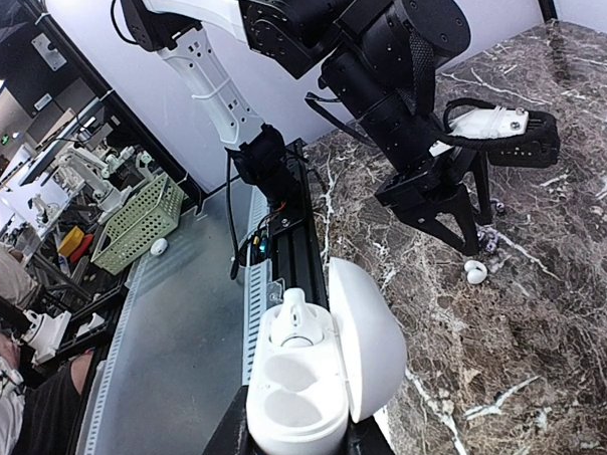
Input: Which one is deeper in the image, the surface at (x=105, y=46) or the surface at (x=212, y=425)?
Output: surface at (x=105, y=46)
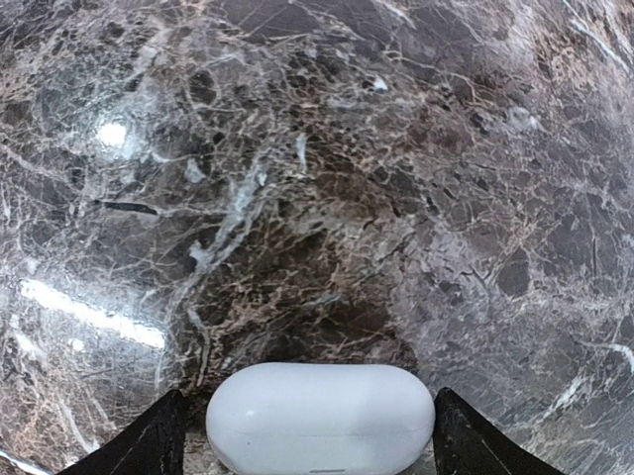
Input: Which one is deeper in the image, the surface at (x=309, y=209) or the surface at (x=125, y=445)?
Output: surface at (x=309, y=209)
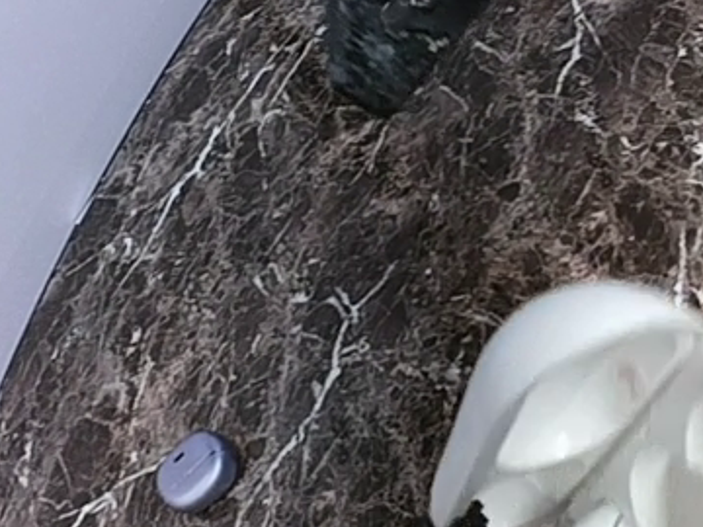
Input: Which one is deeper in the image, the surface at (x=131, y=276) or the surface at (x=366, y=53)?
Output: surface at (x=131, y=276)
